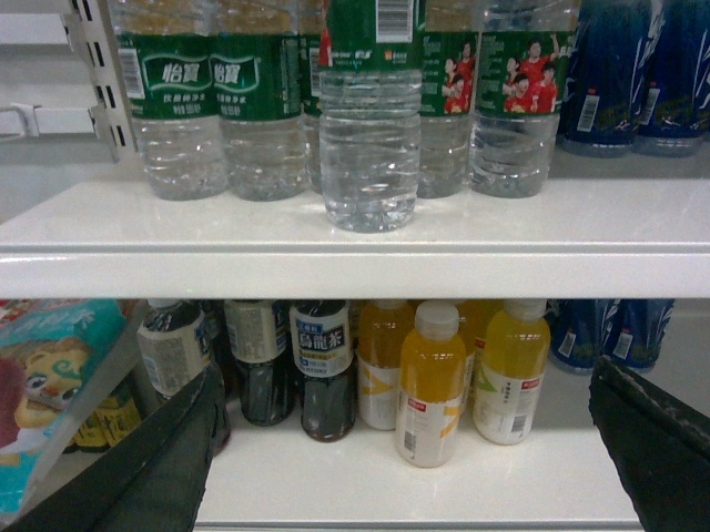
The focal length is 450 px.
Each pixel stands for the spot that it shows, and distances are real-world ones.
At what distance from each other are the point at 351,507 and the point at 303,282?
11.27 inches

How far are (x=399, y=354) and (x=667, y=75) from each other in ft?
1.274

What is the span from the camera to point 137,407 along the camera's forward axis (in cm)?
68.4

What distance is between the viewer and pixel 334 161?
0.279m

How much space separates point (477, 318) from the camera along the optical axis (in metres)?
0.489

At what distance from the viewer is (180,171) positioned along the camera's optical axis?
0.339 m

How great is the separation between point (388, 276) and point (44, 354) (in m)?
0.430

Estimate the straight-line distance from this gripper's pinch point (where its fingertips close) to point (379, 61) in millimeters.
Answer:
192

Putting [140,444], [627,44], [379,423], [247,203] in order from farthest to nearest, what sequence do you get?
[379,423]
[627,44]
[247,203]
[140,444]

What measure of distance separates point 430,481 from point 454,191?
12.09 inches

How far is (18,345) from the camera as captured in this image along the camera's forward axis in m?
0.497

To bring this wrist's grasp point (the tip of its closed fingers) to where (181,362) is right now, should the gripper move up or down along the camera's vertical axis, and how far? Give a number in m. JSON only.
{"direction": "down", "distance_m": 0.061}

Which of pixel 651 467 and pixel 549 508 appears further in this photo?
pixel 549 508

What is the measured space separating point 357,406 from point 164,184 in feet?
1.110

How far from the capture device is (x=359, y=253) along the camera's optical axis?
0.280m

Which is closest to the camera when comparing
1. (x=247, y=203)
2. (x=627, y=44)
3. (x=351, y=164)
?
(x=351, y=164)

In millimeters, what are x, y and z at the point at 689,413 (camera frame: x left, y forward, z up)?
(-58, 79, -25)

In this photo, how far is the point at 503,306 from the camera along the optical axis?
0.473 m

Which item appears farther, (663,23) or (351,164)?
(663,23)

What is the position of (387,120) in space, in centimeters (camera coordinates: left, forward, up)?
(-1.4, 25.8, 9.0)

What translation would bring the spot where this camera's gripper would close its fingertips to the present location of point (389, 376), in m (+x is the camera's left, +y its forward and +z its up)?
(-0.020, 0.376, -0.086)

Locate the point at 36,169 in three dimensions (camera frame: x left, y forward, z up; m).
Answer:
(0.443, 0.600, 0.145)

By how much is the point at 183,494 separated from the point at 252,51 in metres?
0.285

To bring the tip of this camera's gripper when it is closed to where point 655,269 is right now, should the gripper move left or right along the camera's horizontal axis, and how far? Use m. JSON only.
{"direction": "right", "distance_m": 0.173}

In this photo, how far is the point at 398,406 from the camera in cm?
46.5

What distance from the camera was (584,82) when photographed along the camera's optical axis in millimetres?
457
